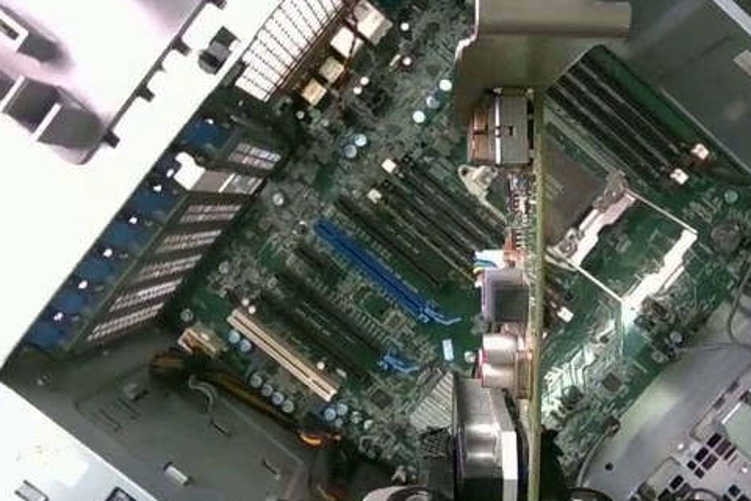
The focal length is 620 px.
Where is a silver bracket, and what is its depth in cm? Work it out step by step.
Location: (538, 14)
Opposite edges: (475, 24), (627, 27)
Apparent size = √((627 - 475)² + (27 - 24)²) = 152 px
Actual size ≈ 2.3 cm
Distance from the camera = focal length × actual size / apparent size = 620 × 2.3 / 152 = 9.4 cm
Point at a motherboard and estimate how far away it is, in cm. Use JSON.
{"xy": [337, 299], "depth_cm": 41.4}
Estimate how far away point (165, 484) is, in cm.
29.0
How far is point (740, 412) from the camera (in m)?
0.345
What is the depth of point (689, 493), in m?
0.413
